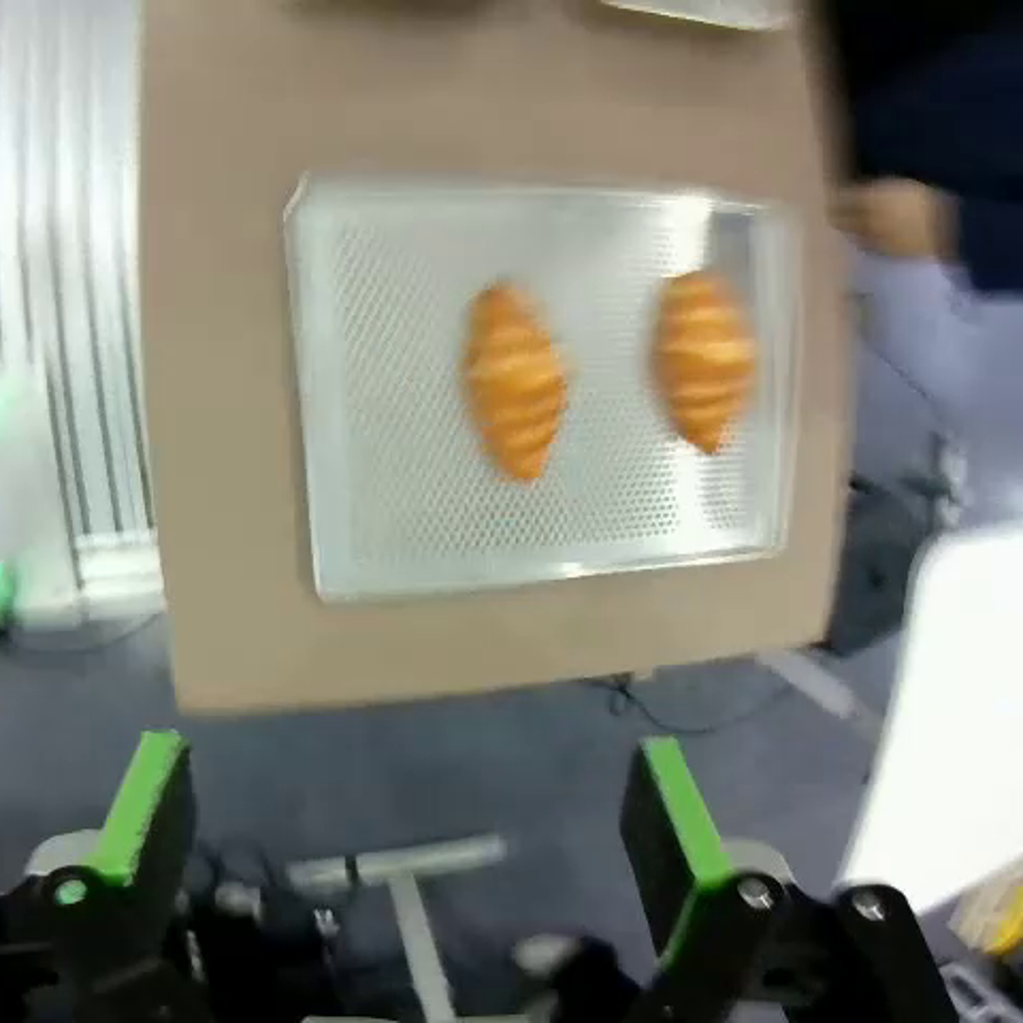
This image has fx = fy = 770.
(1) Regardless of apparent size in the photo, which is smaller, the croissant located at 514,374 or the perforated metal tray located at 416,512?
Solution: The croissant
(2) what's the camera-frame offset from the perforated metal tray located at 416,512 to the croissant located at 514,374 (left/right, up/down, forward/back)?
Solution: 67mm to the right, 94mm up and 54mm back
